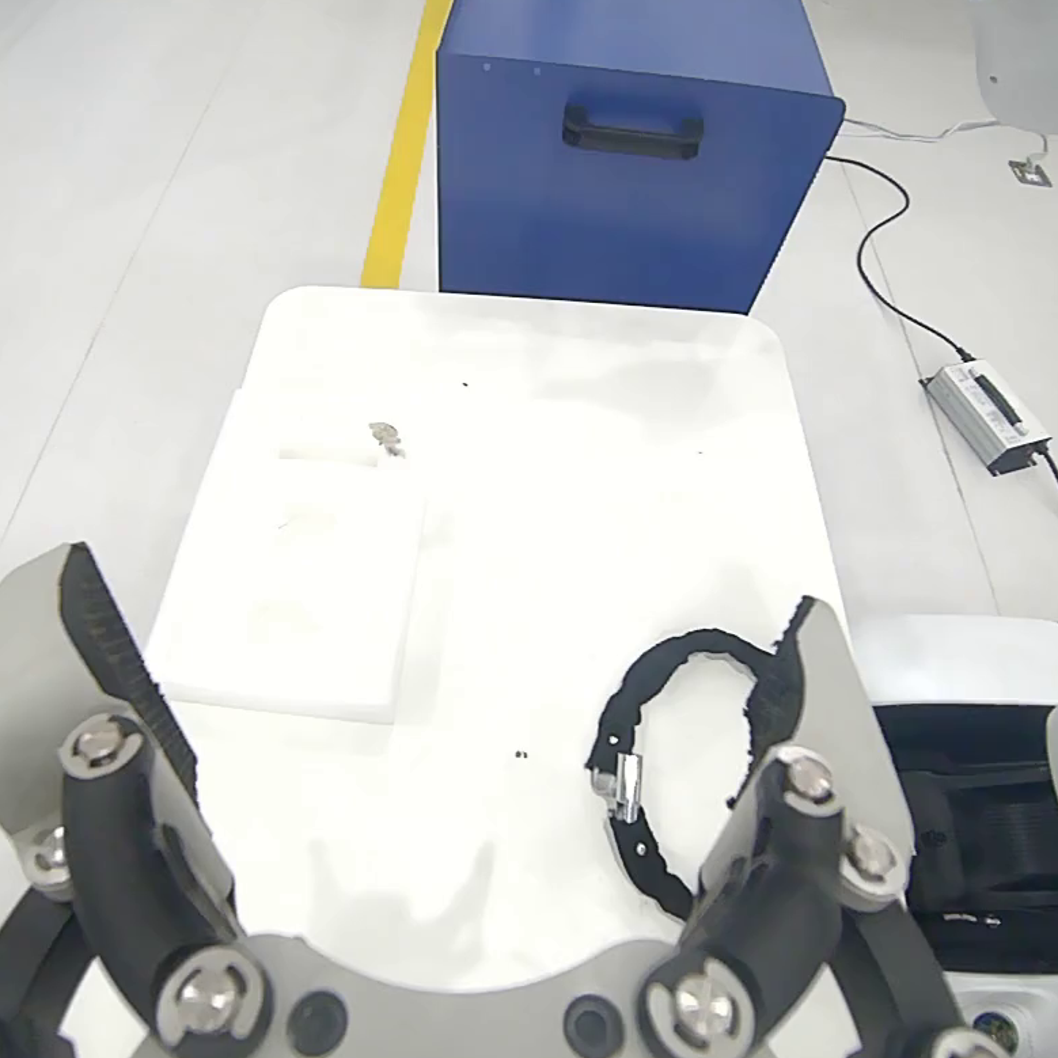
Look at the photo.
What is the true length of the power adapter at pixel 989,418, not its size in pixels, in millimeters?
That's around 295 mm.
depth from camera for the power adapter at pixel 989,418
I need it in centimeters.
142.4 cm, roughly.
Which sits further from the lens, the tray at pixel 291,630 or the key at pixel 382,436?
It's the key.
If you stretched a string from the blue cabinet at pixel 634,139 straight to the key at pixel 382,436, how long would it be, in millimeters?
About 396 mm, straight-line.
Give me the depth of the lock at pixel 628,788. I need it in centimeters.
About 47.3 cm from the camera.
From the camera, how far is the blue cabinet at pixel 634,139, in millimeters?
Around 638 mm.
